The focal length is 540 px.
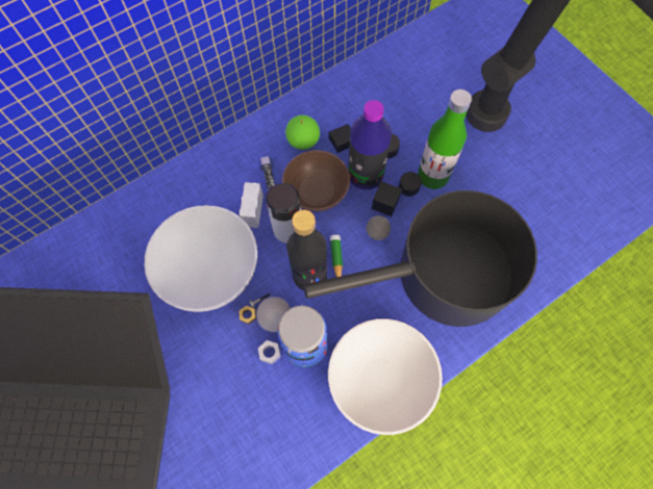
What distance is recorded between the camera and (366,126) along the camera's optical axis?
0.84 meters

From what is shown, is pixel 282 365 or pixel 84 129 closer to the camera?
pixel 282 365

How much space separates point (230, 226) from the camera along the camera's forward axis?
0.94m

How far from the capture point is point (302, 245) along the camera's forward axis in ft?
2.48

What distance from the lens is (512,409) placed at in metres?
1.63

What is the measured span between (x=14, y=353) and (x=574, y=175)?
3.273 feet

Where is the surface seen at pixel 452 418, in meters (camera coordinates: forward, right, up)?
(1.626, 0.383, -0.530)

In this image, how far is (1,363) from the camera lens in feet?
2.70

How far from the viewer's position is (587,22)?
2.20m

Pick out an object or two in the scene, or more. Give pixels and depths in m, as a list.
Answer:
- box (251, 204): 0.929 m
- ball (378, 228): 0.917 m
- bottle (306, 251): 0.768 m
- nut (267, 345): 0.870 m

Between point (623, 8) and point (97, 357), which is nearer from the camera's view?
point (97, 357)

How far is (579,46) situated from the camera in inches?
84.76

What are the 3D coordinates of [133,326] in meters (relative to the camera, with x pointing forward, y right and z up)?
(0.765, -0.275, -0.117)

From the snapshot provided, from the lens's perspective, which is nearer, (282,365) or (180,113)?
(282,365)

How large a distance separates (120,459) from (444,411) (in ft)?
3.54

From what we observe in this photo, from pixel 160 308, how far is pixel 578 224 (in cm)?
75.1

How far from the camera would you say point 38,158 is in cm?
106.1

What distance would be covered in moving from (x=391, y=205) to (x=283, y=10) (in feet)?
1.71
